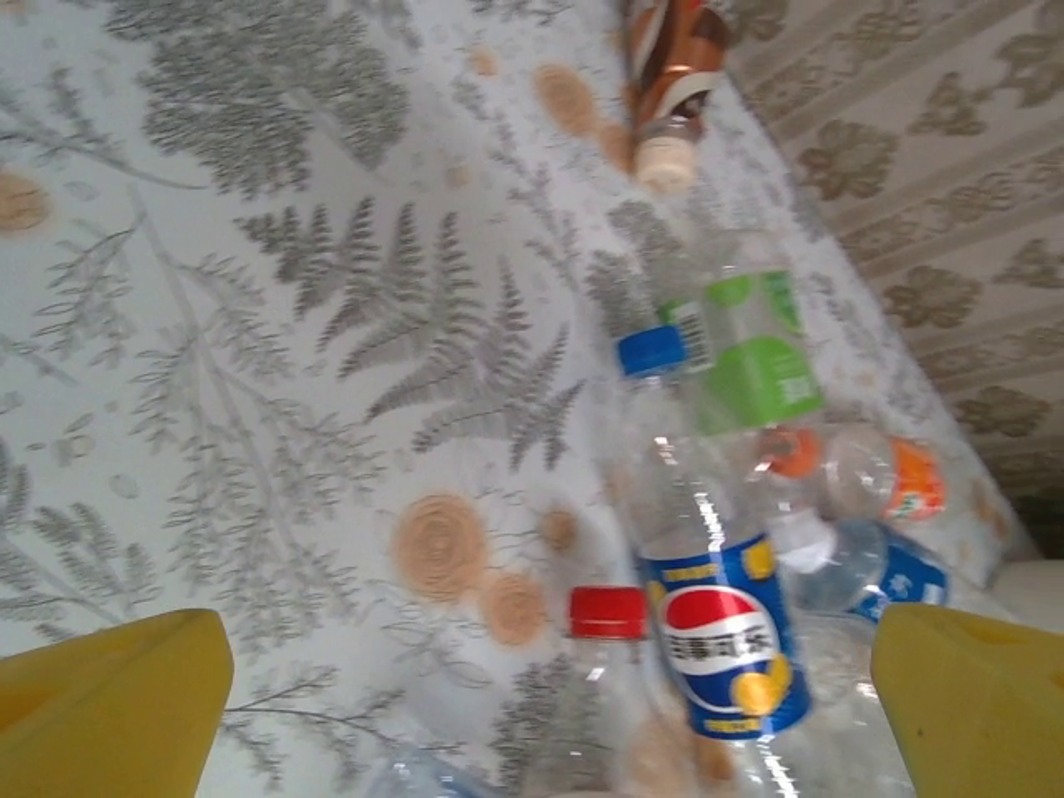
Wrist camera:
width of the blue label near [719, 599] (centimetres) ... 5.2
